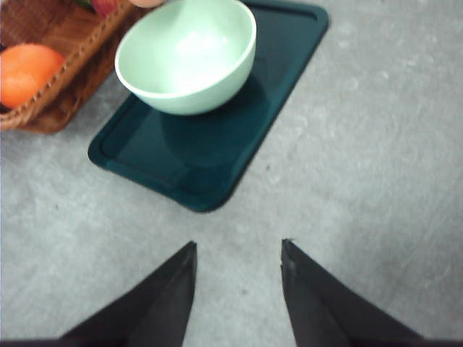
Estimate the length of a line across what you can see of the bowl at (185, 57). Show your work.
True size: about 12.5 cm
Opposite edges: (115, 57), (253, 57)
Size in pixels = 253 - 115 = 138 px
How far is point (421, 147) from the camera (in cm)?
26.8
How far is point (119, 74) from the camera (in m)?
0.28
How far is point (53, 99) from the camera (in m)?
0.31
